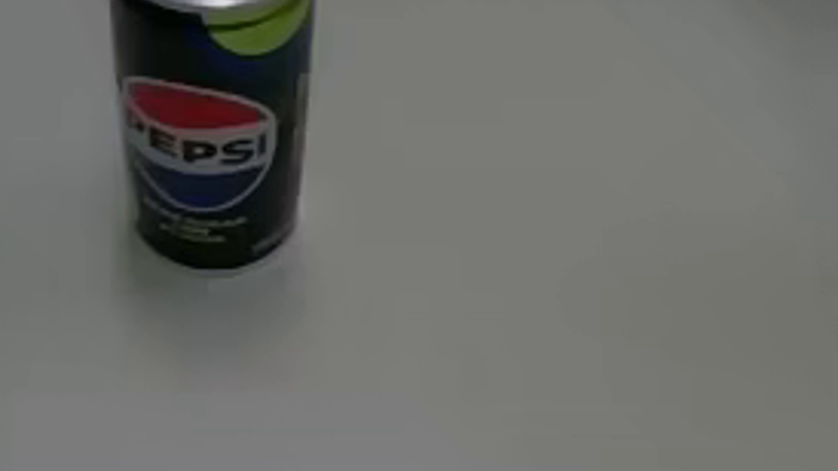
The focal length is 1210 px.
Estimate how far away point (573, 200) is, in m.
0.39
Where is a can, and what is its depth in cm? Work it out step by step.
Location: (209, 1)
Edge pixels: (117, 68), (307, 68)
Size in pixels = 307 − 117 = 190 px
True size ≈ 4.7 cm
Distance from the camera = focal length × true size / size in pixels = 1210 × 4.7 / 190 = 29.9 cm
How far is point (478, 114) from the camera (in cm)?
40.4
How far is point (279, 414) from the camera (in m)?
0.33
